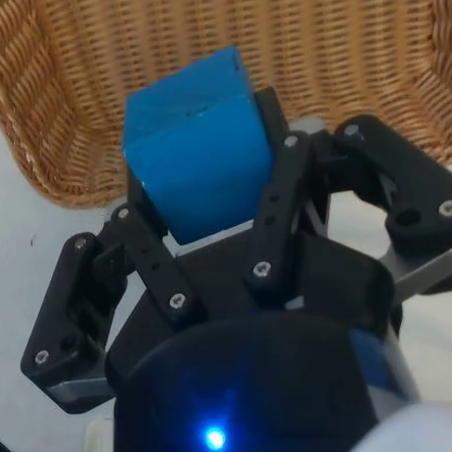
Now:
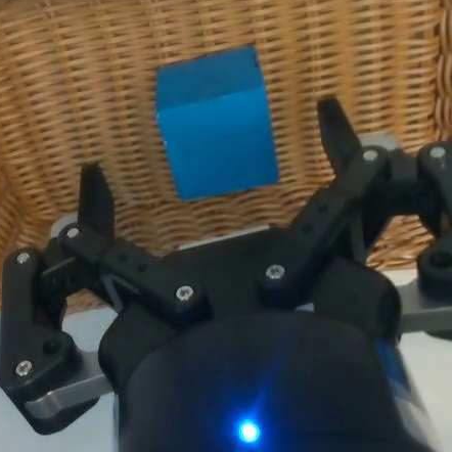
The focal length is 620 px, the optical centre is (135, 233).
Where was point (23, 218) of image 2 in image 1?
[76, 126]
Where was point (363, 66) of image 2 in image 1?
out of view
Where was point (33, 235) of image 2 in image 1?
[84, 141]
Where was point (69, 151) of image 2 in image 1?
[115, 68]
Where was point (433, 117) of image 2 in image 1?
[431, 38]
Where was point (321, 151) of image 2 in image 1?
[332, 69]
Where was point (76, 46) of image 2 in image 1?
out of view
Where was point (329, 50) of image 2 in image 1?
out of view
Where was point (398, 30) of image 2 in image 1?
out of view
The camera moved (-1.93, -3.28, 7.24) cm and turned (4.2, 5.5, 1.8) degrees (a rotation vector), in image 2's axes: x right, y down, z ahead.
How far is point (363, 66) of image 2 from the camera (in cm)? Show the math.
Match in image 1: out of view, so can't triangulate
Depth ≈ 31.7 cm
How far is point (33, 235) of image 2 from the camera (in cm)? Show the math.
Match in image 1: (84, 141)
Lens distortion: small
With the camera's turn undone = (84, 141) rotated by (-4.2, -5.5, -1.8) degrees = (22, 189)
Shift in y = 189 - 235 = -46 px
Pixels from centre = 189 - 233 = -44 px
Depth = (focal length * move down - pixels from centre * move ahead) / shift = (620 * (-3.28) - (-44) * 7.24) / (-46) = (-2033.6 - (-318.56)) / (-46) = -1715.04 / (-46) = 37.3 cm
